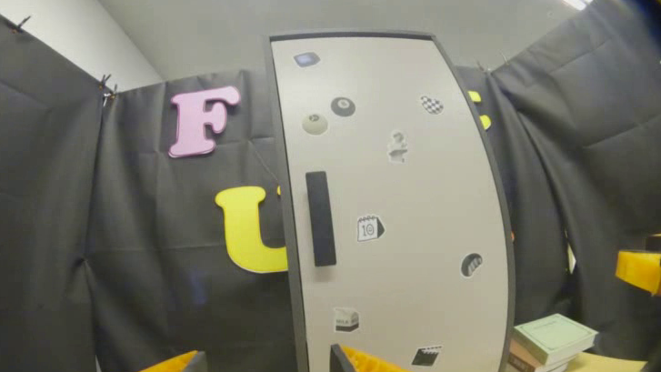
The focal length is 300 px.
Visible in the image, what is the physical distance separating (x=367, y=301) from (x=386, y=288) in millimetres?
36

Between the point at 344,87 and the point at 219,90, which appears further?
the point at 219,90

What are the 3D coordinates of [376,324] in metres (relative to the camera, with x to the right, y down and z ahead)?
(0.082, 0.236, 0.397)

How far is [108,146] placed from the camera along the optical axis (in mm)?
944

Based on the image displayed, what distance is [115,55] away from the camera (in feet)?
5.372

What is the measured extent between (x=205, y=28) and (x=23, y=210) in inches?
93.06

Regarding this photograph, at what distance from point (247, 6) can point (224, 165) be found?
1953mm

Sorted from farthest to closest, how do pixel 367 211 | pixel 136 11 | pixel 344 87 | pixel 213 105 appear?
pixel 136 11 > pixel 213 105 > pixel 344 87 > pixel 367 211

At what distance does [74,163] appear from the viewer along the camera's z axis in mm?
797

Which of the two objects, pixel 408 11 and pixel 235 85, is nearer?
pixel 235 85

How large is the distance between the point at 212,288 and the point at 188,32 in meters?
2.541

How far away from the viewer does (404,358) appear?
380mm

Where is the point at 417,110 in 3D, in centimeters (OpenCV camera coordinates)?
(16.7, -15.8, 51.0)

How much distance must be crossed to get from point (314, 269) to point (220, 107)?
0.950 m

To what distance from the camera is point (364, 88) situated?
523mm

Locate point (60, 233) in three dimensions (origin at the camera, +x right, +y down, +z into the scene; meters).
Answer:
(-0.907, 0.171, 0.657)

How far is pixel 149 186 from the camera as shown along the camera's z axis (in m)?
0.919

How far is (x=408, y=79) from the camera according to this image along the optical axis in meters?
0.534

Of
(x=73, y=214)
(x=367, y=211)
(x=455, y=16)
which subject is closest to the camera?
(x=367, y=211)

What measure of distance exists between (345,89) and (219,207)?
64.4 centimetres

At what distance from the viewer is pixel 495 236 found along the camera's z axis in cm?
42.4

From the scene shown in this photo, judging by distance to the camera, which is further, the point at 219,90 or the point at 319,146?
the point at 219,90

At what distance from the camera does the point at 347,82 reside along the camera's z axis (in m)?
0.527
